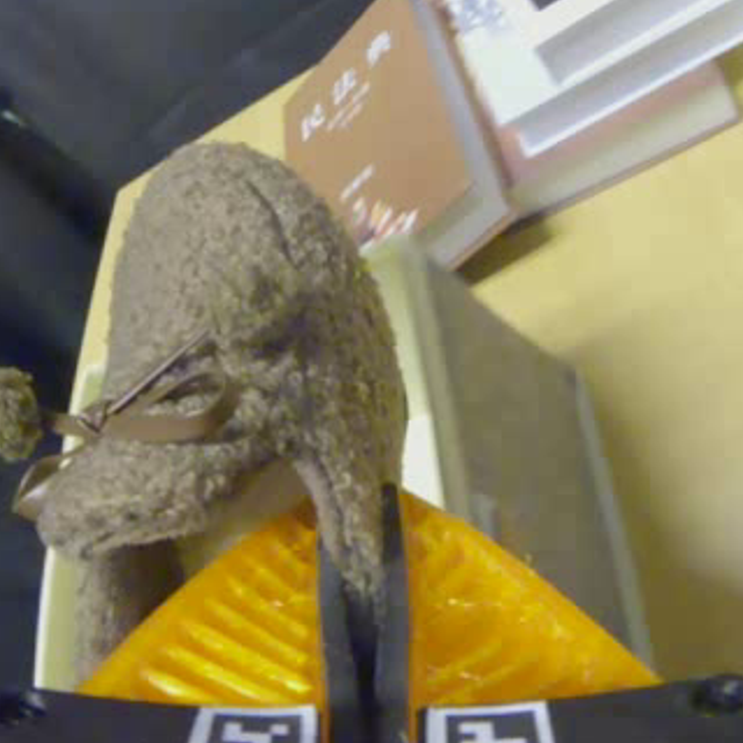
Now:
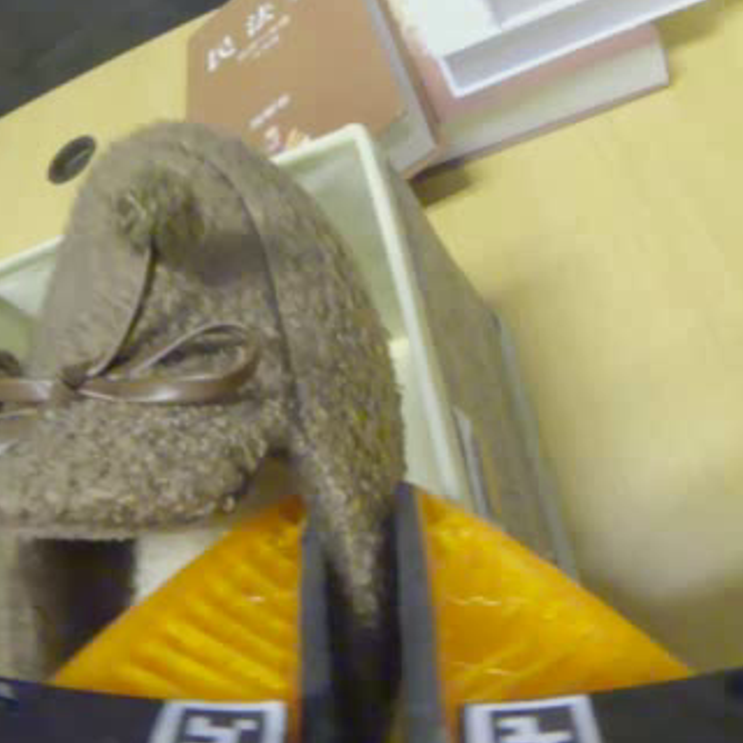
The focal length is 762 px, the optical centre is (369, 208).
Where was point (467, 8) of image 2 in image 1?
[529, 69]
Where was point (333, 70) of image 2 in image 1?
[412, 137]
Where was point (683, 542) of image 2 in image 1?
out of view
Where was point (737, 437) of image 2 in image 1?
out of view
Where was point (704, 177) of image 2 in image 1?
out of view
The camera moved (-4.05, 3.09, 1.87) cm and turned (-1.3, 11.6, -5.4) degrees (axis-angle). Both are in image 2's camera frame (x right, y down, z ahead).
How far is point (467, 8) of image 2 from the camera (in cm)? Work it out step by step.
In image 1: (529, 69)
Lens distortion: too large to triangulate
Depth ~ 41.6 cm
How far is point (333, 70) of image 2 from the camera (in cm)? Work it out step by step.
In image 1: (412, 137)
Lens distortion: too large to triangulate
Depth ~ 43.8 cm
